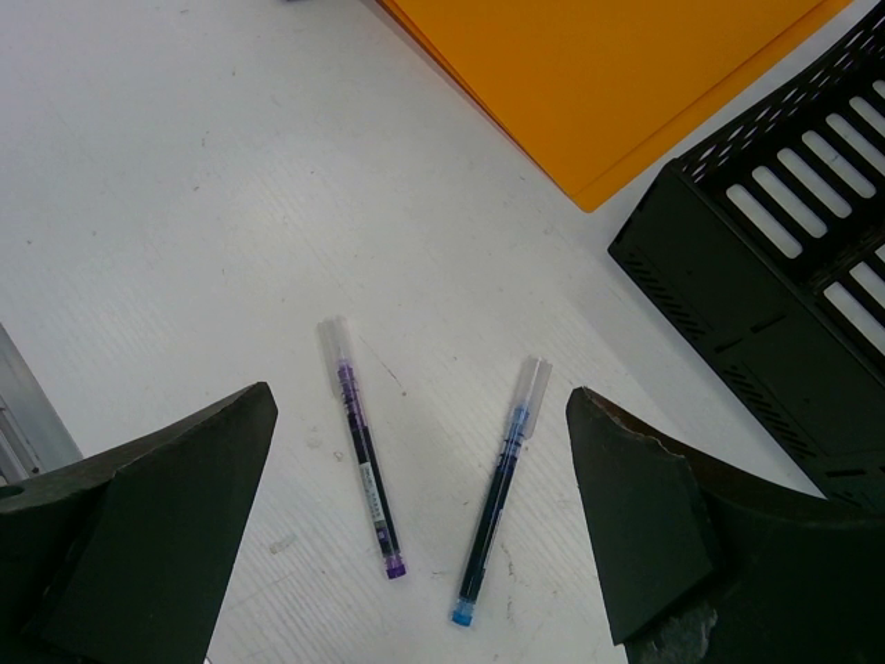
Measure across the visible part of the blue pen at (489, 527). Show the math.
Real span ~ 14.2 cm
Endpoints: (461, 624), (539, 360)
Span in pixels = sqrt((539 - 461)**2 + (624 - 360)**2) = 275 px
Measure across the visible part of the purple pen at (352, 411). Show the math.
Real span ~ 14.3 cm
Endpoints: (330, 318), (393, 577)
Span in pixels = sqrt((393 - 330)**2 + (577 - 318)**2) = 267 px
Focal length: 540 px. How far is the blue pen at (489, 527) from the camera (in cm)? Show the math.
Distance from the camera = focal length * real span / span in pixels = 540 * 14.2 / 275 = 27.9 cm
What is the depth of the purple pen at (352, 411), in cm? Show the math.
Distance from the camera = focal length * real span / span in pixels = 540 * 14.3 / 267 = 28.9 cm
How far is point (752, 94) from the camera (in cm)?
36.5
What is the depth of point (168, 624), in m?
0.094
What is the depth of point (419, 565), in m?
0.274
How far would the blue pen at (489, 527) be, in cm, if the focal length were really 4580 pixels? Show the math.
Distance from the camera = focal length * real span / span in pixels = 4580 * 14.2 / 275 = 236.5 cm
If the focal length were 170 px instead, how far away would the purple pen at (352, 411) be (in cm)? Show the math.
Distance from the camera = focal length * real span / span in pixels = 170 * 14.3 / 267 = 9.1 cm
